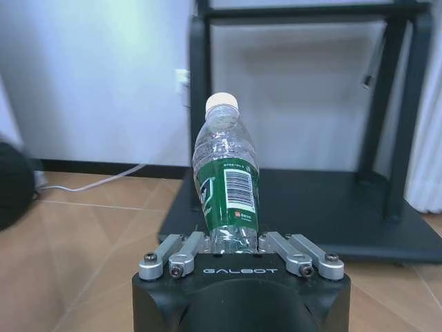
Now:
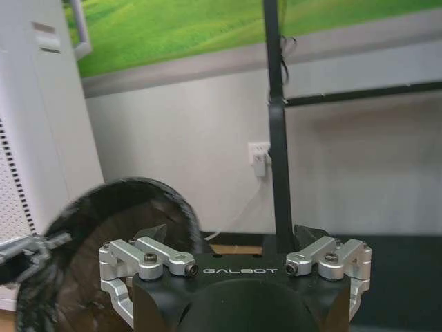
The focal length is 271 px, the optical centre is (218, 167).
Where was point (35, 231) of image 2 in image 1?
out of view
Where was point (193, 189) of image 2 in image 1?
[117, 118]
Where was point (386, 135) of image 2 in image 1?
[311, 69]
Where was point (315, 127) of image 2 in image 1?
[244, 55]
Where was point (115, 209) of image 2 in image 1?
out of view
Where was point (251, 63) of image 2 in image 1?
out of view
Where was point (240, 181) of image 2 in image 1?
[167, 111]
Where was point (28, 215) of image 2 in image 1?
out of view
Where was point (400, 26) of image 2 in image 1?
out of view
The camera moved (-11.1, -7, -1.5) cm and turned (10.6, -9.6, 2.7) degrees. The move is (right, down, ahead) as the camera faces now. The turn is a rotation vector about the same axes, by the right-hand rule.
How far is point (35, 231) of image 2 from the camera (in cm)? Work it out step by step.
Match in image 1: out of view, so can't triangulate
Depth by eye ≈ 71.4 cm
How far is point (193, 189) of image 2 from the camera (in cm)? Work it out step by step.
Match in image 1: (117, 118)
Lens distortion: small
Without the rotation = (117, 118) rotated by (-10.6, 9.6, -2.7) degrees = (166, 173)
Disparity in x = 166 - 193 = -27 px
Pixels from centre = 166 - 218 = -52 px
Depth = (focal length × move right - pixels from centre × move ahead) / disparity = (271 × (-11.1) - (-52) × (-1.5)) / (-27) = (-3008.1 - 78) / (-27) = -3086.1 / (-27) = 114.3 cm
